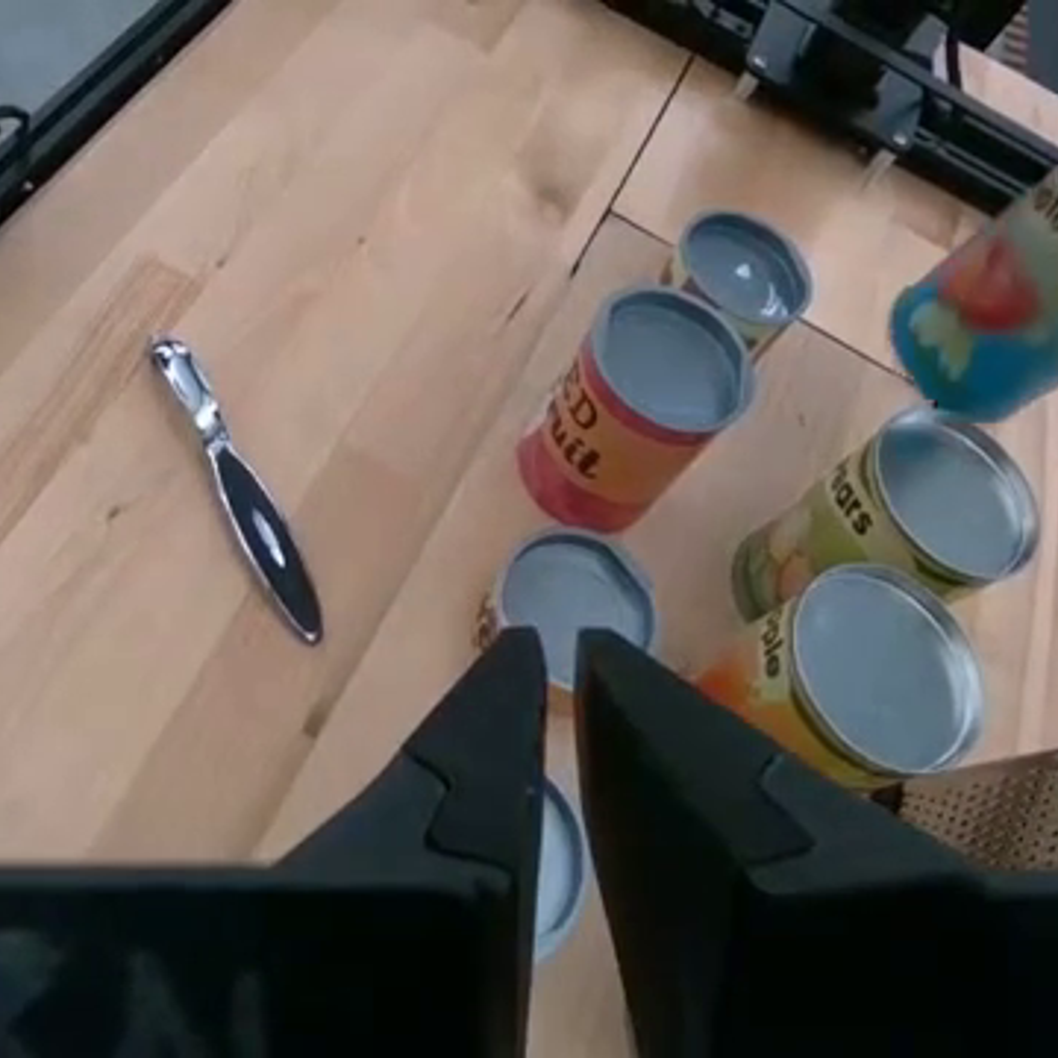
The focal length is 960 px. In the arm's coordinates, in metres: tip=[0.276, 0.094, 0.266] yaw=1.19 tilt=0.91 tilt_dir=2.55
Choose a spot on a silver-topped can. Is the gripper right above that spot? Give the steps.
Silver-topped can: at (921, 504)
Where the gripper would land: (292, 959)
Offset right in the image ≈ 0.188 m
Offset up in the image ≈ 0.134 m
Image right, in the arm's axes = (cos(yaw), sin(yaw)) = (cos(1.19), sin(1.19)) = (0.372, 0.928)
Image up, in the arm's axes = (-sin(yaw), cos(yaw)) = (-0.928, 0.372)
Move = offset right × image right + offset up × image up = 0.188 × (0.372, 0.928) + 0.134 × (-0.928, 0.372) = (-0.054, 0.224) m
Goal = tip + move = (0.276, 0.094) + (-0.054, 0.224) = (0.222, 0.318) m
Distance to move = √((-0.054)² + 0.224²) = 0.230 m
Lined up (within 0.02 m)? 0.230 ≥ 0.02, so no
